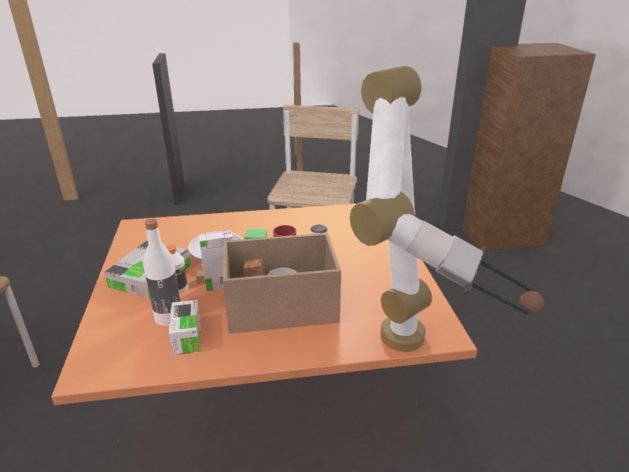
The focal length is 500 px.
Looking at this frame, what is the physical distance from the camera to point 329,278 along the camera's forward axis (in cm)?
129.3

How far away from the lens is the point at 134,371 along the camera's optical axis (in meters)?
1.22

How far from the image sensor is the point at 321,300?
1.32 meters

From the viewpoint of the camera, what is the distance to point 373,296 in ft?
4.83

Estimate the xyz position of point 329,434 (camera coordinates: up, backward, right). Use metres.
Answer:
(-0.757, -1.915, 0.055)

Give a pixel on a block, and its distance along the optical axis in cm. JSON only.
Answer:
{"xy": [254, 267], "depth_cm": 137.1}

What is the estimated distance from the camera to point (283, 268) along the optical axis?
4.787 ft

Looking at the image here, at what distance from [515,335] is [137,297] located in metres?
1.77

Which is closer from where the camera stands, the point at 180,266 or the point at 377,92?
the point at 377,92

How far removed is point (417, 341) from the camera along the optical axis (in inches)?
49.62

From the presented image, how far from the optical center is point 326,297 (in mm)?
1322

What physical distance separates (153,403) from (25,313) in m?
1.00

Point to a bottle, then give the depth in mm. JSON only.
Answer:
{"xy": [160, 275], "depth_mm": 1284}

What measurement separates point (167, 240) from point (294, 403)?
33.30 inches

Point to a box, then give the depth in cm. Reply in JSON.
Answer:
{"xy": [213, 258], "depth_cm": 144.9}

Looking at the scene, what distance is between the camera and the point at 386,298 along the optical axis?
124.0 cm

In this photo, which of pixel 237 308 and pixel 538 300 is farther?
pixel 237 308

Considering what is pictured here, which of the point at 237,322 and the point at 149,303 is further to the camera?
the point at 149,303

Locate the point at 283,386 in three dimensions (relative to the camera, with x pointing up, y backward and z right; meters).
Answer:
(-0.637, -2.125, -0.131)

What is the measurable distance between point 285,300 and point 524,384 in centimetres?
135.0
